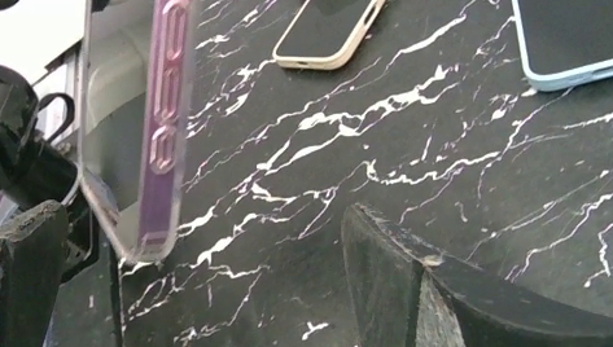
- Is point (289, 163) nearer to the point the photo was taken from than point (328, 299)? Return a boolean.
= False
- Which would the camera see as farther away: point (249, 134) or point (379, 137)?
= point (249, 134)
- From where this photo was taken, how far away is point (22, 143)? [centimeters] Number only.
= 44.2
- Looking at this photo, would you say point (279, 48) is nearer to the camera than point (541, 264)? Return a boolean.
= False
- Point (379, 137) and point (22, 143): distance? [centimeters] Number only.
= 29.1
